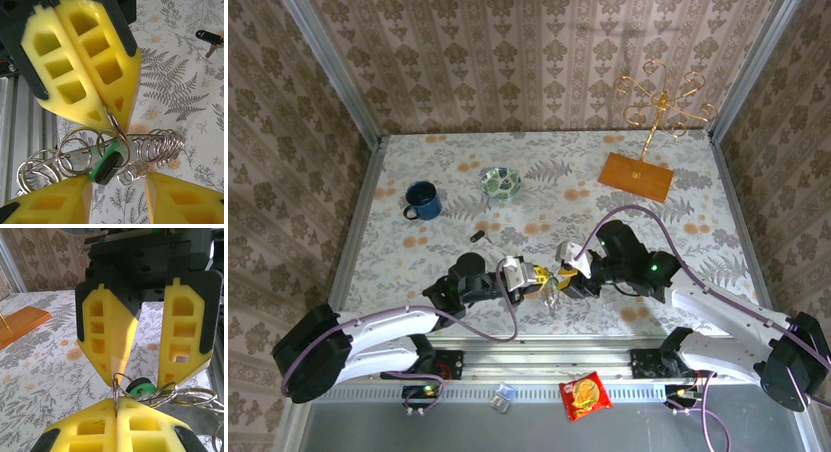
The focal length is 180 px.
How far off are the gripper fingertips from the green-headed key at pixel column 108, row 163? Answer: 0.015 m.
